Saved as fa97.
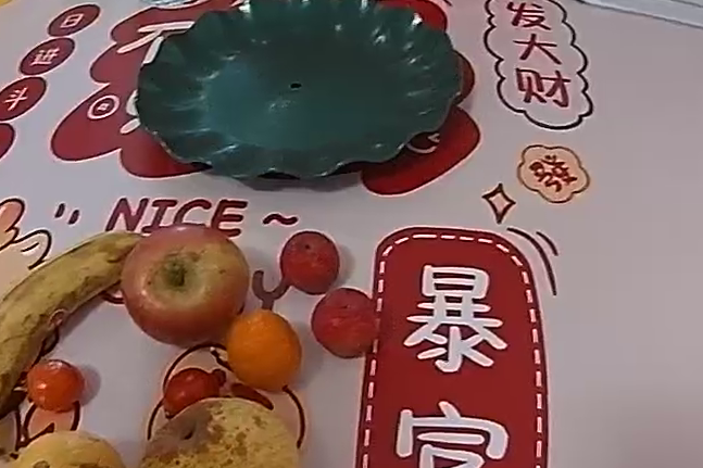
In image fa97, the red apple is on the left.
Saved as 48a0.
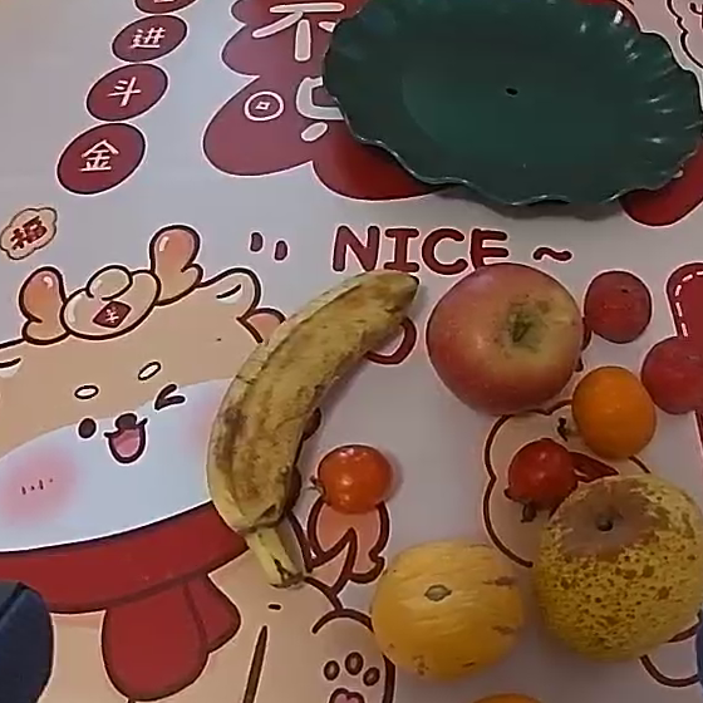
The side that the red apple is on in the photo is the right.
